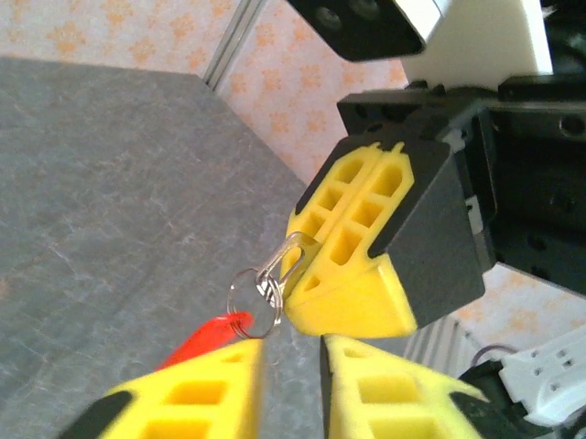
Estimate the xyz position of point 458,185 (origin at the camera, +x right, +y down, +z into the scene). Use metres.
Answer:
(0.049, -0.010, 0.104)

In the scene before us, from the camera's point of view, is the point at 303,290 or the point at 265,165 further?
the point at 265,165

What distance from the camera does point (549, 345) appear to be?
38.3 cm

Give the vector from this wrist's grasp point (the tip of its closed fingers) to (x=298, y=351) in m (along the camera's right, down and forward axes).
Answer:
(0.012, 0.129, 0.353)

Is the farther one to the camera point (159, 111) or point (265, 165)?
point (265, 165)

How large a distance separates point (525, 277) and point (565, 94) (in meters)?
0.68

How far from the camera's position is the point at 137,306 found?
0.37 metres

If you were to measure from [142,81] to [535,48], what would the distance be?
695mm

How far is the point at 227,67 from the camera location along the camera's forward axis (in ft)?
2.75

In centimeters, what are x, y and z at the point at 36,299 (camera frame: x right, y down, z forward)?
(-22.4, 7.0, 31.7)

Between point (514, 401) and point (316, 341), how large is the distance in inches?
8.89

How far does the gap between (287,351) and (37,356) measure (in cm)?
25.5

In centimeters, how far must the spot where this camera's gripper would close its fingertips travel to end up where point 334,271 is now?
2.7

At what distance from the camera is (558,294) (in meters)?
0.64

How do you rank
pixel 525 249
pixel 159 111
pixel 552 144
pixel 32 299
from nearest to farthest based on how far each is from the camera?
pixel 552 144
pixel 525 249
pixel 32 299
pixel 159 111

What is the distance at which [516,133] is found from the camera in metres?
0.11

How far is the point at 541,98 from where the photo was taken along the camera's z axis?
10.2 cm

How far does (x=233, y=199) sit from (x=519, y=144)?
0.50 metres

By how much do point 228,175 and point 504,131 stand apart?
54.2cm

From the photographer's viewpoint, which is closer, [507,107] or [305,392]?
[507,107]

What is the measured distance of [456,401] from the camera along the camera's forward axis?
61 millimetres

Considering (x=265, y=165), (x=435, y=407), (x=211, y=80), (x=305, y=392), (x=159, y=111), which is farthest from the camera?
(x=211, y=80)

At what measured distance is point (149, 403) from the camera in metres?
0.06

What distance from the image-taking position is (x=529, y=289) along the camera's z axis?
655mm

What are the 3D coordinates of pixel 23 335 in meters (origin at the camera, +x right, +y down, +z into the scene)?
(-0.218, 0.094, 0.293)

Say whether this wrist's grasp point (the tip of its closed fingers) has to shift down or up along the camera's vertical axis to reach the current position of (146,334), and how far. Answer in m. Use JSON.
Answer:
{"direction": "down", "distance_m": 0.078}

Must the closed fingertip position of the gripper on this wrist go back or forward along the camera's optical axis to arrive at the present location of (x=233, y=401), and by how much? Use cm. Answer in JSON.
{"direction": "back", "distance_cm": 3.1}
